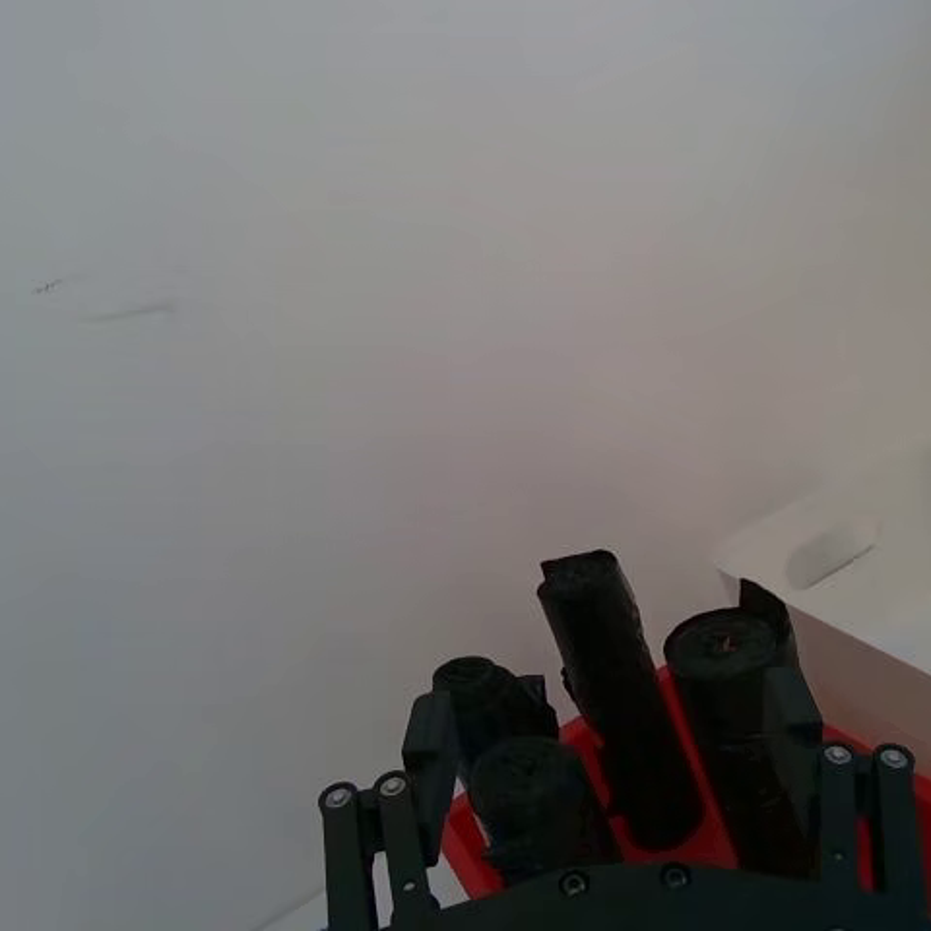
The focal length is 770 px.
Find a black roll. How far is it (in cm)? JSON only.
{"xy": [584, 592], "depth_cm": 36.6}
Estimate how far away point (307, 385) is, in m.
0.42
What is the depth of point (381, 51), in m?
0.42
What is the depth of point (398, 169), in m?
0.43
